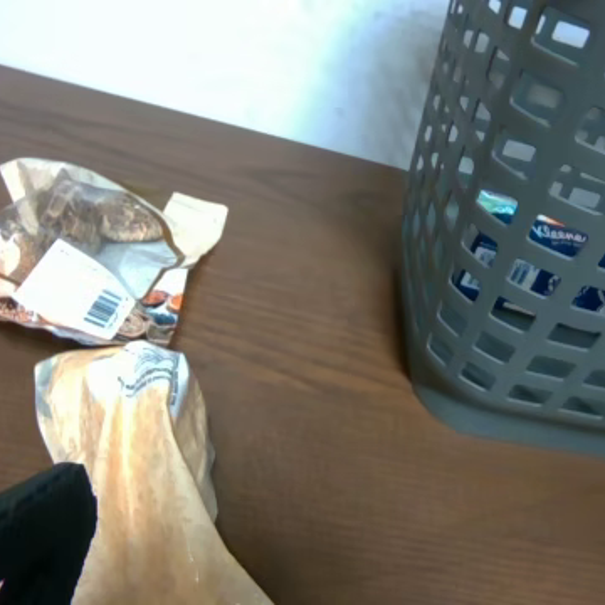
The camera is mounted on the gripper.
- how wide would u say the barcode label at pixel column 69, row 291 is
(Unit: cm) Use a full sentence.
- The width of the barcode label at pixel column 69, row 291 is 4.8 centimeters.
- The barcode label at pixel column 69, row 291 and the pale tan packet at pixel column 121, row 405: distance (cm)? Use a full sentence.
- The distance separating the barcode label at pixel column 69, row 291 and the pale tan packet at pixel column 121, row 405 is roughly 8.9 centimeters.
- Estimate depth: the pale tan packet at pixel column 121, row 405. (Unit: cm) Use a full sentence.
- The distance between the lens and the pale tan packet at pixel column 121, row 405 is 21.5 centimeters.
